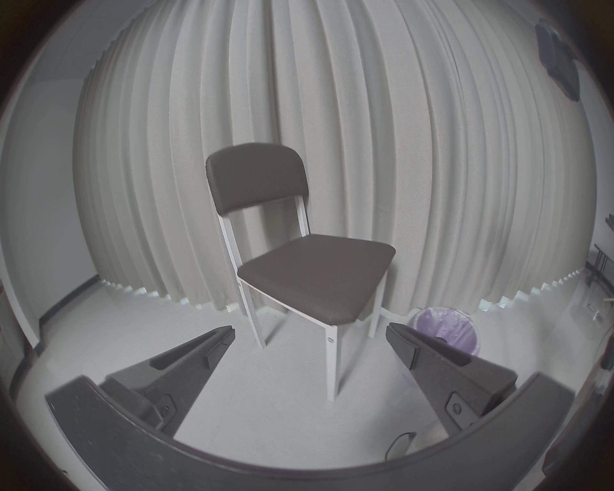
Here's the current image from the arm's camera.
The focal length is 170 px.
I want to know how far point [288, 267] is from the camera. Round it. Point [288, 267] appears at a camera distance of 0.42 meters.
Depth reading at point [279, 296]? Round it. The estimated depth of point [279, 296] from the camera is 0.34 meters.
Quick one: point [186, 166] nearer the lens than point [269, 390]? No
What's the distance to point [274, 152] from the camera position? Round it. Measured from the camera, point [274, 152] is 0.53 meters away.
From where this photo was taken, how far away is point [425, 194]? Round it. The depth of point [425, 194] is 0.52 meters.
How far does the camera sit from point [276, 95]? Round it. The distance from the camera to point [276, 95] is 0.55 meters.
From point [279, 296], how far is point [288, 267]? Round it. From point [279, 296] to point [288, 267] it is 0.10 meters.
